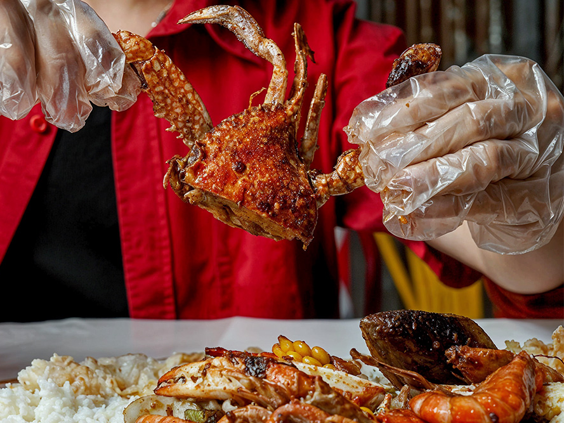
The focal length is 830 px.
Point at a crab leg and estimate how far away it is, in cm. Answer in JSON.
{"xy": [166, 88], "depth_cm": 41.9}
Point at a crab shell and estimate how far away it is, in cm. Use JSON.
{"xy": [250, 174], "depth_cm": 39.8}
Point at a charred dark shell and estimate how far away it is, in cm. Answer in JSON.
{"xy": [420, 340], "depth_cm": 40.3}
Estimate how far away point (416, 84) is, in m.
0.396
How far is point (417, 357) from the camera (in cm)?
40.4
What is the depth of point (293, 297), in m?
0.627
